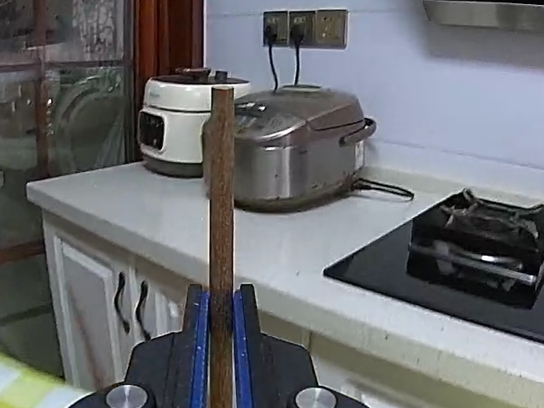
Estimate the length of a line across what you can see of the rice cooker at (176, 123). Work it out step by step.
True size ≈ 28.2 cm
Endpoints: (150, 168), (209, 69)
Apparent size = sqrt((209 - 150)^2 + (168 - 69)^2) = 115 px
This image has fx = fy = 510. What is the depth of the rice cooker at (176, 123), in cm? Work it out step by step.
Distance from the camera = focal length * true size / apparent size = 510 * 28.2 / 115 = 125.1 cm
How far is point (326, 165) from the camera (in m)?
0.949
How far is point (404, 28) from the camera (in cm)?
104.7
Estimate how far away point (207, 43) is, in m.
1.486
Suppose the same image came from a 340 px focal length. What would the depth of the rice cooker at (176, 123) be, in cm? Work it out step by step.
Distance from the camera = focal length * true size / apparent size = 340 * 28.2 / 115 = 83.4 cm
